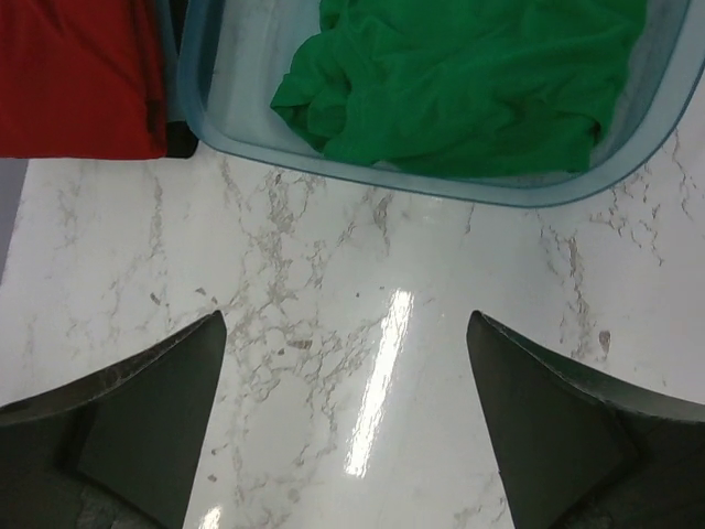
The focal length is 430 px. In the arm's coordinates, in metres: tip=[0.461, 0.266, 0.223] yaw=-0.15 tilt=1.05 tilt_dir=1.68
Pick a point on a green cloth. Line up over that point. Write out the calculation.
Green cloth: at (448, 87)
Spot straight below the gripper: (454, 321)
Gap right in the image ≈ 0.017 m
Gap up in the image ≈ 0.145 m
Image right, in the arm's axes = (cos(yaw), sin(yaw)) = (cos(-0.15), sin(-0.15)) = (0.989, -0.149)
Image up, in the arm's axes = (-sin(yaw), cos(yaw)) = (0.149, 0.989)
Move = gap right × image right + gap up × image up = 0.017 × (0.989, -0.149) + 0.145 × (0.149, 0.989) = (0.038, 0.141) m
Goal = tip + move = (0.461, 0.266) + (0.038, 0.141) = (0.499, 0.407) m
Distance to move = √(0.038² + 0.141²) = 0.146 m
Lined up to begin with (within 0.02 m)? 0.146 ≥ 0.02, so no
